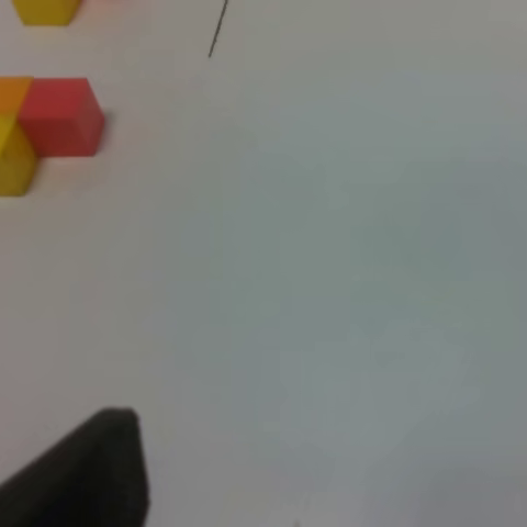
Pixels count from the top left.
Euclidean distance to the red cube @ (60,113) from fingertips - 42.6 centimetres
